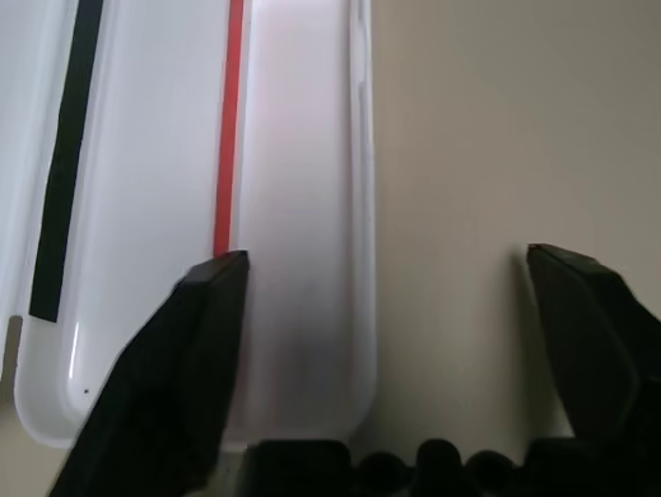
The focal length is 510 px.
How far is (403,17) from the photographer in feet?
0.502

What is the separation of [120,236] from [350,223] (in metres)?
0.062

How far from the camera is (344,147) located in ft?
0.459

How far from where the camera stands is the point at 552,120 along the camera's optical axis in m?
0.140

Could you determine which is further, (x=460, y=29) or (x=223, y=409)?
(x=460, y=29)

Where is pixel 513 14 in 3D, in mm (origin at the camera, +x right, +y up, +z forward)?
(56, 71, 150)

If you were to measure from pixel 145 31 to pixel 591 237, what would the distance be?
0.142 metres

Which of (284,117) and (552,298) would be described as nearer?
(552,298)

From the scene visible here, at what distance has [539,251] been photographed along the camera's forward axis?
113mm

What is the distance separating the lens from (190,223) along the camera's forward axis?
0.136 m

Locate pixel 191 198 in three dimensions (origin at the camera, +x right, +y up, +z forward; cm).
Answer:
(-3.8, 1.4, 13.8)

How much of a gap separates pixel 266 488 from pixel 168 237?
0.086 m

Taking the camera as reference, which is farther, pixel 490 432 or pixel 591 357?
pixel 490 432

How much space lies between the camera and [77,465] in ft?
0.223

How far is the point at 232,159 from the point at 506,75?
8.3cm

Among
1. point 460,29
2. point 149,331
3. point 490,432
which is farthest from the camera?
point 460,29

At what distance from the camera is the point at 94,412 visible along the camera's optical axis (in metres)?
0.075

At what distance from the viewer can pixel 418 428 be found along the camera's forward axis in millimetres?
120

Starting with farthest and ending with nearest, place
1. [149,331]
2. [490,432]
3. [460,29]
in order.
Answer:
[460,29] > [490,432] > [149,331]

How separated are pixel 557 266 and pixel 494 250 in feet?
0.089

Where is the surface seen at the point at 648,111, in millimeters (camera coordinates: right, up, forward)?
(90, 39, 138)

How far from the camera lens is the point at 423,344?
12.6 centimetres

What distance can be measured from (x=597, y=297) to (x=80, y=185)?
13.0 centimetres
